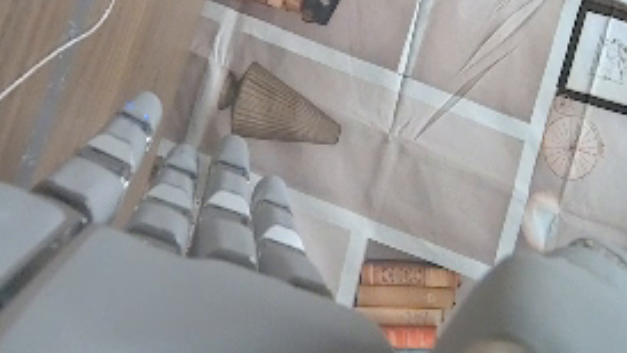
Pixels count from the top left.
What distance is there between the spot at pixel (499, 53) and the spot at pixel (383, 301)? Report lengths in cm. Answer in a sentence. The straight-line distance between the spot at pixel (499, 53) and the spot at pixel (383, 301) is 28.0 centimeters.
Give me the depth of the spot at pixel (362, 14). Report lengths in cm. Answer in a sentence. The distance between the lens and the spot at pixel (362, 14) is 55.9 centimeters.
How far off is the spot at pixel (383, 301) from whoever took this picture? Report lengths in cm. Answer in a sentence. From the lens, the spot at pixel (383, 301) is about 55.6 centimeters away.
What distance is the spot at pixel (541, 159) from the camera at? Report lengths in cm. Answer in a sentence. The camera is separated from the spot at pixel (541, 159) by 57.7 centimeters.
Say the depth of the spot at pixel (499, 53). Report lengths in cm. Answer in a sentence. The camera sees the spot at pixel (499, 53) at a depth of 57.4 centimeters.
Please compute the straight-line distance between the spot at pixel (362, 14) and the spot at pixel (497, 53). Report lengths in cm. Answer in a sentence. The segment joining the spot at pixel (362, 14) and the spot at pixel (497, 53) has a length of 15.3 centimeters.
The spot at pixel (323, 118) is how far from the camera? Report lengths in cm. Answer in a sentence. From the viewpoint of this photo, the spot at pixel (323, 118) is 55.2 centimeters away.
